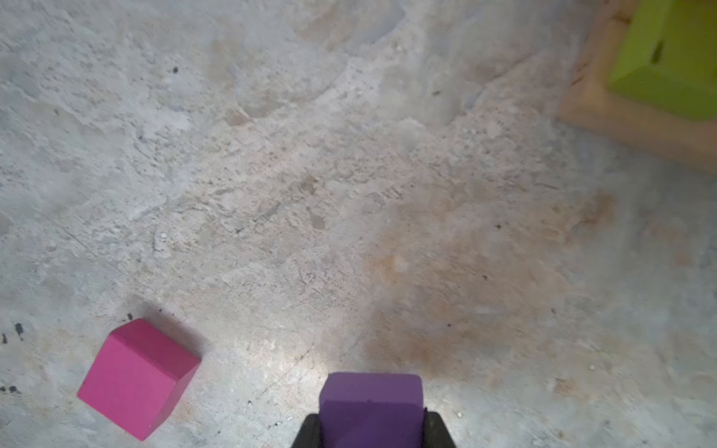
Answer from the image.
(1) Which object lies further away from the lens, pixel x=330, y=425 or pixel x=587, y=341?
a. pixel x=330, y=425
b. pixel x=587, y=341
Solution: b
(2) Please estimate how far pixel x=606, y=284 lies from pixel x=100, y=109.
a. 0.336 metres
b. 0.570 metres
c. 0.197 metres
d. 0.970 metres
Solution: c
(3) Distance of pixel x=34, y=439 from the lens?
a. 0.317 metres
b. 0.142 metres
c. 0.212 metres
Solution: b
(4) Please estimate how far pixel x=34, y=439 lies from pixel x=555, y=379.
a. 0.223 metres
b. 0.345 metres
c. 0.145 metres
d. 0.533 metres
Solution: a
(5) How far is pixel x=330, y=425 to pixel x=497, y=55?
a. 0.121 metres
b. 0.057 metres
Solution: a
